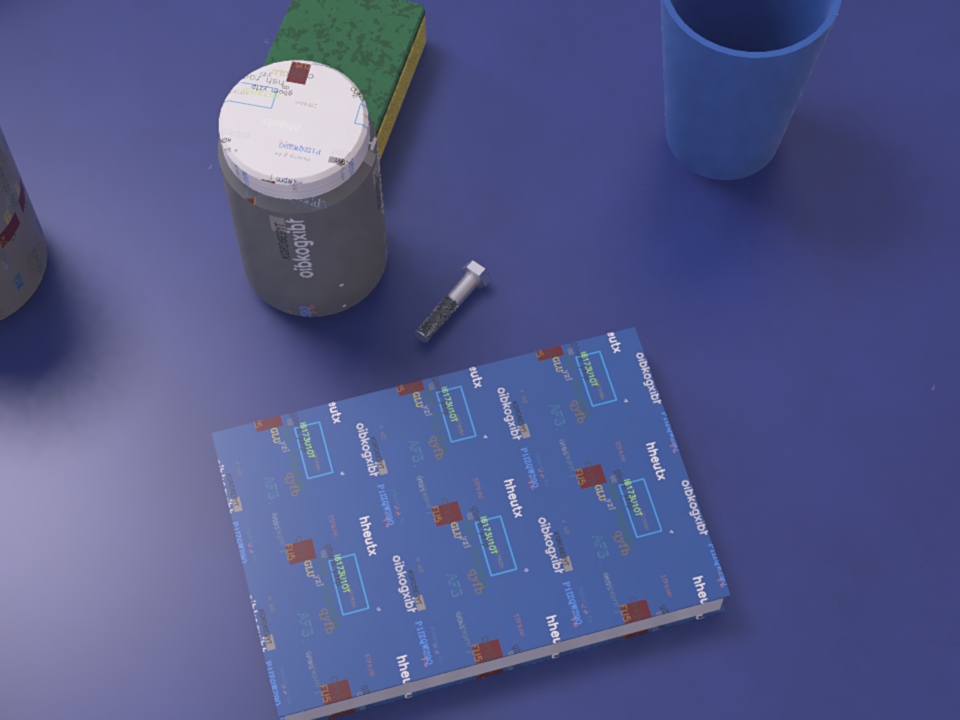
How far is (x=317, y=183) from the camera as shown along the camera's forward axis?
0.79 metres

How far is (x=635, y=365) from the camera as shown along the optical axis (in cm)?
85.1

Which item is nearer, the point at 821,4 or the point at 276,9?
the point at 821,4

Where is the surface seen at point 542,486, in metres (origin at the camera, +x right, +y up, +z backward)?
(0.027, -0.054, -0.825)

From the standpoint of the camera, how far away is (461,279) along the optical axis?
2.904ft

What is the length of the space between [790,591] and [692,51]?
23.6 centimetres

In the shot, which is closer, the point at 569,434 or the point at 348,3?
the point at 569,434

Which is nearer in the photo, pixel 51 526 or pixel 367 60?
pixel 51 526

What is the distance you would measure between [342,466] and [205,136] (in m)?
0.20

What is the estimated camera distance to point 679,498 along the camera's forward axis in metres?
0.82

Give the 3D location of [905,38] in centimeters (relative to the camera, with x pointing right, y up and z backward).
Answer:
(21.2, 16.1, -95.7)

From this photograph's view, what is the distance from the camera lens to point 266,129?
79.5 centimetres

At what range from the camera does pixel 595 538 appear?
0.81m

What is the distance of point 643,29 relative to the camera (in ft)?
3.15

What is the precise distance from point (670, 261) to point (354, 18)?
0.19 metres

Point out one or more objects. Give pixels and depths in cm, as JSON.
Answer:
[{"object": "cup", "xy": [734, 88], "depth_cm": 83.7}, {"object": "bolt", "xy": [453, 299], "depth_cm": 87.9}]

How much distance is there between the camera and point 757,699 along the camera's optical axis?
2.633ft
